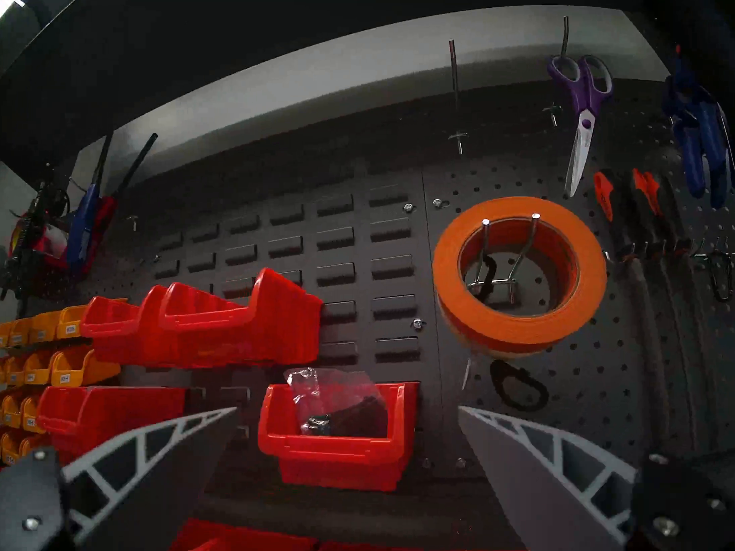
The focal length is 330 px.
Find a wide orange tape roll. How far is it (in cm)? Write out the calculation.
Position in the image: (563, 238)
Endpoints: (438, 295), (601, 253)
Apparent size = √((601 − 438)² + (295 − 253)²) = 168 px
Actual size ≈ 11.5 cm
Depth = focal length × actual size / apparent size = 330 × 11.5 / 168 = 22.6 cm
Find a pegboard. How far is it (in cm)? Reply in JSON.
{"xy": [343, 235], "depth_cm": 42.1}
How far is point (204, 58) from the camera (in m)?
0.513
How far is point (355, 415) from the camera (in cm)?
28.1
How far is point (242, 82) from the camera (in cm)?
72.4
